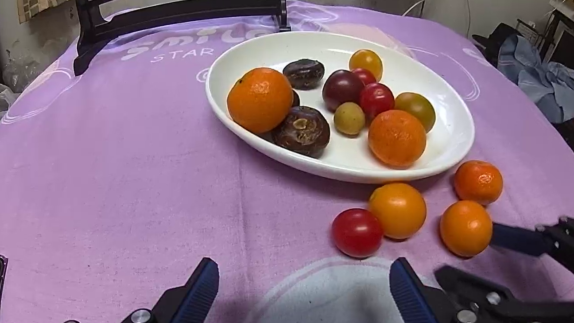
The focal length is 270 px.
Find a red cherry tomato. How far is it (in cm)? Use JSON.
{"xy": [357, 233], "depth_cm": 14.7}
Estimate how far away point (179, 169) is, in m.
0.187
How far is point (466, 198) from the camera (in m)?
0.189
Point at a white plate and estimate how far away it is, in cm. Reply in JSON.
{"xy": [298, 45], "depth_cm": 30.3}
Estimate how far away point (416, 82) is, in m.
0.286
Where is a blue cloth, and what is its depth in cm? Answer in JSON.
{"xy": [520, 65], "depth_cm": 73.2}
